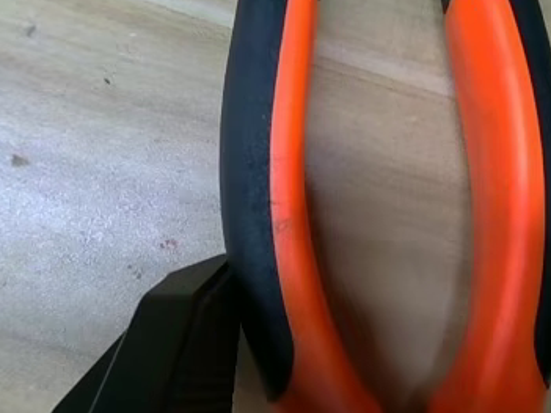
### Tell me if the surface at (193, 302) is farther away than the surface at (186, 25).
No.

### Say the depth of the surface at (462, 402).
About 8.6 centimetres.

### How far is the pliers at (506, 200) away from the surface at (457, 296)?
Close to 2.2 centimetres.

